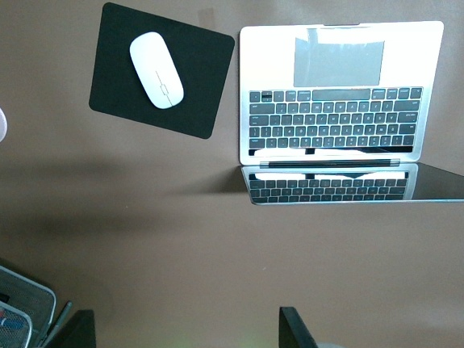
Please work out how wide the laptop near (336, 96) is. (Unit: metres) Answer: 0.300 m
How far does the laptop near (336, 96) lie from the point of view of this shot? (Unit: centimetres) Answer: 49.2 cm
